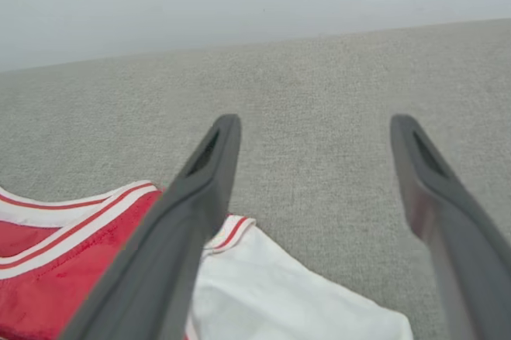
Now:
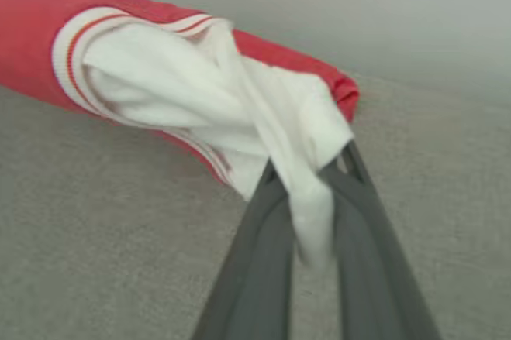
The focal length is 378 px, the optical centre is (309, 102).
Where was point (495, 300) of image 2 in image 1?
[453, 74]
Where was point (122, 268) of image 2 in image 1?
[206, 117]
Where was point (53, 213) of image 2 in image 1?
[150, 110]
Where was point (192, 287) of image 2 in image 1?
[256, 112]
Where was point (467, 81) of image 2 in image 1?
[416, 25]
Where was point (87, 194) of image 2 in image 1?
[170, 97]
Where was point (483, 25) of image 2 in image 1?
out of view
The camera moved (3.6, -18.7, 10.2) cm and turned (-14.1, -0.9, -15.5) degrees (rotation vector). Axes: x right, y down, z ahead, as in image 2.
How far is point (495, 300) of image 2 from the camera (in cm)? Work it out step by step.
In image 1: (453, 74)
Lens distortion: small
With the camera's turn undone = (453, 74) rotated by (14.1, 0.9, 15.5) degrees = (480, 21)
Disparity in y = 21 − 300 = -279 px
Pixels from centre = 21 − 102 = -81 px
Depth = (focal length × move down − pixels from centre × move ahead) / disparity = (378 × (-18.7) − (-81) × 10.2) / (-279) = (-7068.6 − (-826.2)) / (-279) = -6242.4 / (-279) = 22.4 cm
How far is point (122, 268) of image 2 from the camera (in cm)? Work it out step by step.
In image 1: (206, 117)
Lens distortion: small
With the camera's turn undone = (206, 117) rotated by (14.1, 0.9, 15.5) degrees = (222, -4)
Disparity in y = -4 − 268 = -272 px
Pixels from centre = -4 − 102 = -106 px
Depth = (focal length × move down − pixels from centre × move ahead) / disparity = (378 × (-18.7) − (-106) × 10.2) / (-272) = (-7068.6 − (-1081.2)) / (-272) = -5987.4 / (-272) = 22.0 cm
